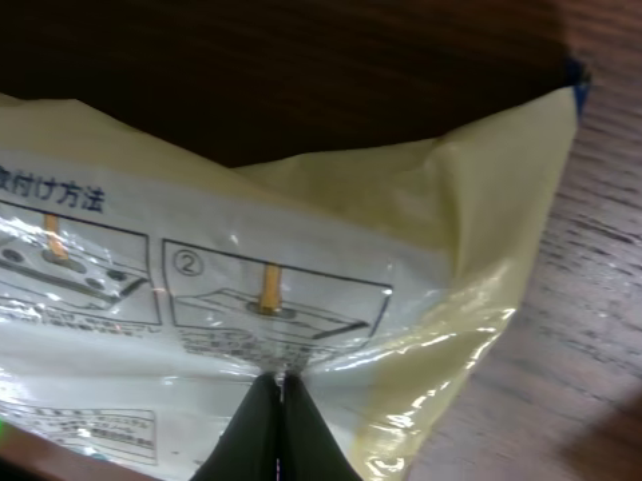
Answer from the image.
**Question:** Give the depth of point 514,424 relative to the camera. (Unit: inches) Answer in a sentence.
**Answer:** The camera sees point 514,424 at a depth of 4.6 inches.

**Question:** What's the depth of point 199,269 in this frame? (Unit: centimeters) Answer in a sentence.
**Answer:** The distance between the lens and point 199,269 is 7.2 centimeters.

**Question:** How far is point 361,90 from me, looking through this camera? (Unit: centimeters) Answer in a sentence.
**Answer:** Point 361,90 has a depth from the camera of 7.2 centimeters.

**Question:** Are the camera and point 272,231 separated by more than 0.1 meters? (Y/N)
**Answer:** N

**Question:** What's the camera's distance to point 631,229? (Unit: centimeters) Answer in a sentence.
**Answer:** From the lens, point 631,229 is about 7.7 centimeters away.

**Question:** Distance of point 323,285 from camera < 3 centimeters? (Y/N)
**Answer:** N

